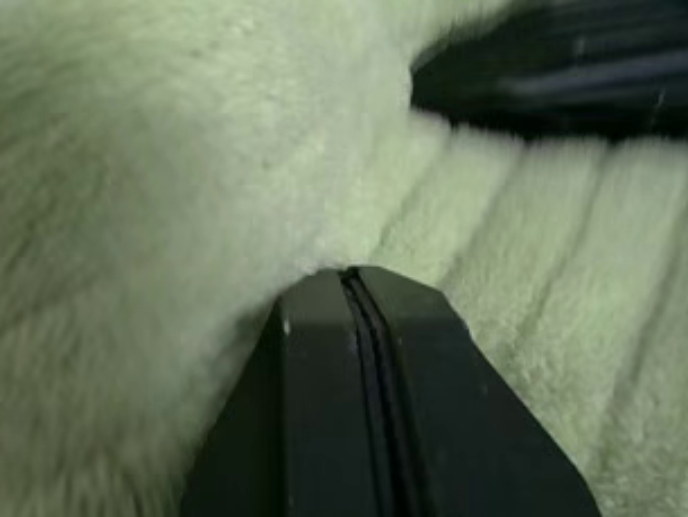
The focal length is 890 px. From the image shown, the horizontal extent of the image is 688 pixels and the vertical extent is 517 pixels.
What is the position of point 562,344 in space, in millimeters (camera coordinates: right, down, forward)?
(23, 9, 98)

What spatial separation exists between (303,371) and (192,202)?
2.0cm

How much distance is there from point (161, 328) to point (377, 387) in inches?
0.77

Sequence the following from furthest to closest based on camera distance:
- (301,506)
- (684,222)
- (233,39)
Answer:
(684,222)
(233,39)
(301,506)

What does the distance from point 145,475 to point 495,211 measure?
6.2 centimetres

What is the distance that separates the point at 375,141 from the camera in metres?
0.11

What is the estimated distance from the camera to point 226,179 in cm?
8.3

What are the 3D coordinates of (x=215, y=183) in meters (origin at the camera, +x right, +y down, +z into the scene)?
(-0.012, -0.007, 0.081)

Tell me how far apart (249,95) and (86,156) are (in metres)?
0.02

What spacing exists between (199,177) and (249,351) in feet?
0.05

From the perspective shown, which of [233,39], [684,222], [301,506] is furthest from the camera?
[684,222]

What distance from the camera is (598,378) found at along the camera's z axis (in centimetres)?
9.5

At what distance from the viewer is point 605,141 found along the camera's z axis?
5.22 inches

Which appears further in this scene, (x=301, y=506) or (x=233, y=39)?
(x=233, y=39)

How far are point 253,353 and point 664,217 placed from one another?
0.245 feet

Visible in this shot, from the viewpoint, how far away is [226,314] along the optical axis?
0.264 ft

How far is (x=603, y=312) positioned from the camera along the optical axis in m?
0.10

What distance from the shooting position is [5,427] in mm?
68

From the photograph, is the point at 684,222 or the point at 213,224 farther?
the point at 684,222

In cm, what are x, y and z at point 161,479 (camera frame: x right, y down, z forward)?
(-1.5, 1.8, 7.2)

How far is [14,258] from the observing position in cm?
7.0

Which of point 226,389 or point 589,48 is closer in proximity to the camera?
point 226,389

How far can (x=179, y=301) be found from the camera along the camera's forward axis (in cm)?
7.7
